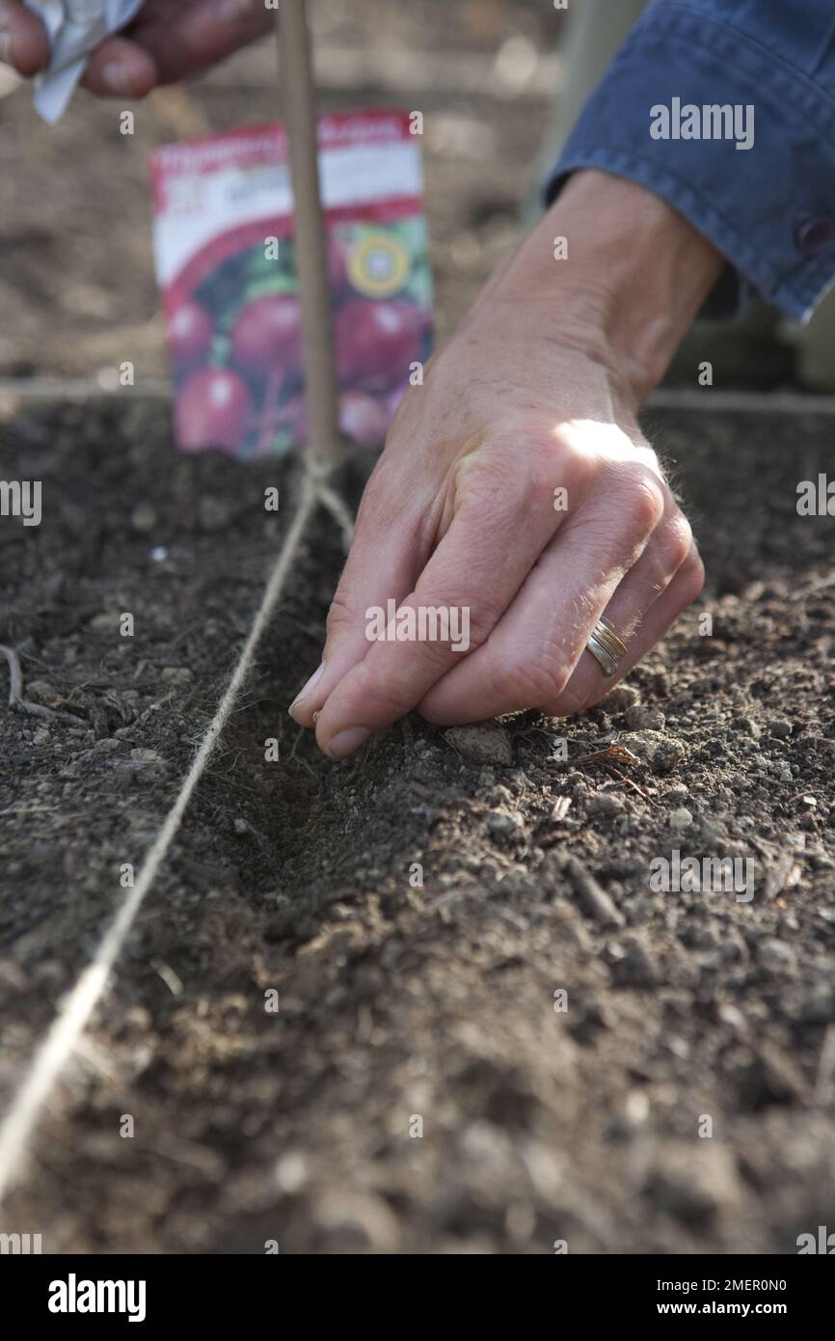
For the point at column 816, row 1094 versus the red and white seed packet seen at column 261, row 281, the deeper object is the red and white seed packet seen at column 261, row 281.
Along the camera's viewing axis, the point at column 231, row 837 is 0.47 m out.
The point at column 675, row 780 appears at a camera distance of 0.48 m.
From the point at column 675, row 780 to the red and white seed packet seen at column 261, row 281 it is 0.30 m.
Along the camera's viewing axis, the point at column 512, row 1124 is 0.38 m out.
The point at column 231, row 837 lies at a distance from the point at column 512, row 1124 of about 0.13 m.
